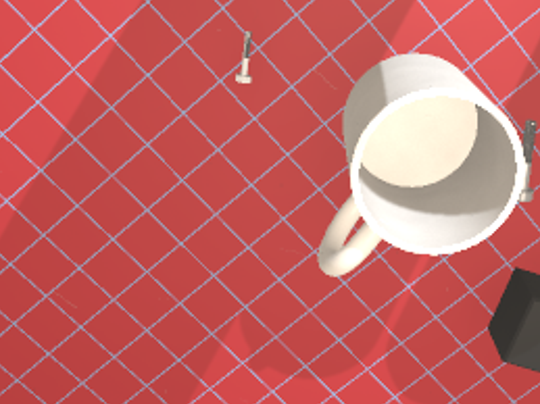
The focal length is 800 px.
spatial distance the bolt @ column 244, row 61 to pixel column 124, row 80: 6 cm.
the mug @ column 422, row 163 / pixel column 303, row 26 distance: 9 cm.
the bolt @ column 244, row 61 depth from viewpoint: 37 cm.
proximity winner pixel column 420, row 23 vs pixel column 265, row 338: Pixel column 420, row 23.
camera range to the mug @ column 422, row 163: 38 cm.
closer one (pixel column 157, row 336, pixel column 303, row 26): Pixel column 303, row 26.
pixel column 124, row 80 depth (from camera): 38 cm.
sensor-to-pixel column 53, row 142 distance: 39 cm.
